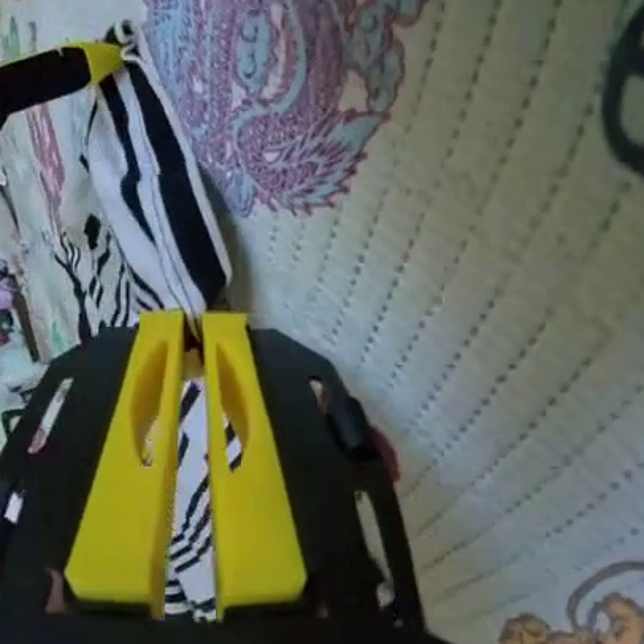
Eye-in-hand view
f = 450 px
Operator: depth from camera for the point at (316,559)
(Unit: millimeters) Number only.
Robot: 65
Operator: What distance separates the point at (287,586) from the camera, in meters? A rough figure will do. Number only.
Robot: 0.06
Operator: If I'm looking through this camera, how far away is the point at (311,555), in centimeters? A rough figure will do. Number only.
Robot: 6
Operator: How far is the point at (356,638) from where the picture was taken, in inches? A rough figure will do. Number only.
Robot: 2
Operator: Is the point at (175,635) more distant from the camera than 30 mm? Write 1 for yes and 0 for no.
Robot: 1
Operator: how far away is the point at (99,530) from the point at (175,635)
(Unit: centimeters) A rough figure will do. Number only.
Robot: 2
